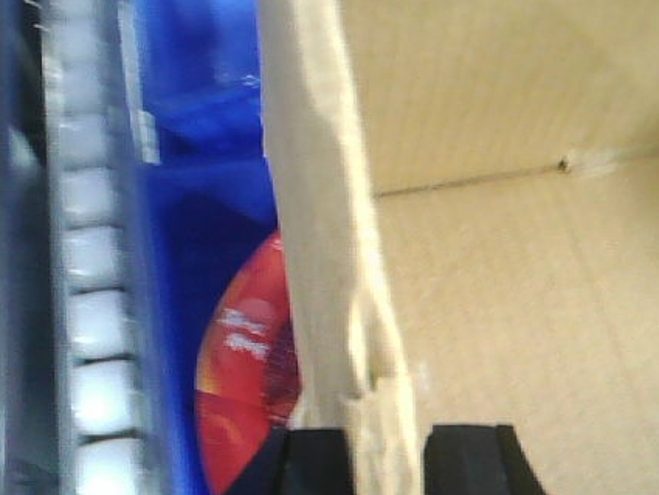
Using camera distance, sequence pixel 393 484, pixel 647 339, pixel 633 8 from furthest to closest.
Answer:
pixel 647 339, pixel 633 8, pixel 393 484

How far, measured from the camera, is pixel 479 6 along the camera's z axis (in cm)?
24.5

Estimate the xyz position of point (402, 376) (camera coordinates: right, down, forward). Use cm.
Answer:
(0.9, 1.6, 9.3)

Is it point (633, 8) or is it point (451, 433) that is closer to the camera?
point (451, 433)

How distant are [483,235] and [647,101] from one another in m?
0.088

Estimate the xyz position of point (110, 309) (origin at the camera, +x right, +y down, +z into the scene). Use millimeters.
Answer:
(-106, 30, 383)

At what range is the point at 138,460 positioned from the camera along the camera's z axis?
0.352 metres

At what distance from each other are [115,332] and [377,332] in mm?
305

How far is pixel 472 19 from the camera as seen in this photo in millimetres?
252

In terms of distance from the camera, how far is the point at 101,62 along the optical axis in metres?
0.480

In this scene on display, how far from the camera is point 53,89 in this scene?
18.14 inches

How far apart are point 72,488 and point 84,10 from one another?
0.972 ft

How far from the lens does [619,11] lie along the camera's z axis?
0.262m

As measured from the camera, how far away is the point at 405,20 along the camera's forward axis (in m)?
0.250

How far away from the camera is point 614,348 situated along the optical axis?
0.318m

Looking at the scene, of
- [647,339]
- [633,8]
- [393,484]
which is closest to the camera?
[393,484]

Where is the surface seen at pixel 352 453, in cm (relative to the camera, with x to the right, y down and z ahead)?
(0.3, 2.5, 9.1)

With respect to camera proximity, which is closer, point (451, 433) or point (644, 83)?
point (451, 433)

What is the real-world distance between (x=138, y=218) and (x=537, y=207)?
0.210 meters

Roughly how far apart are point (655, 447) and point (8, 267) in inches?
11.68

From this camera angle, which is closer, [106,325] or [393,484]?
[393,484]

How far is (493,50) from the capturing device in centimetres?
27.1

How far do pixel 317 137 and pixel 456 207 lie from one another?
24.6cm
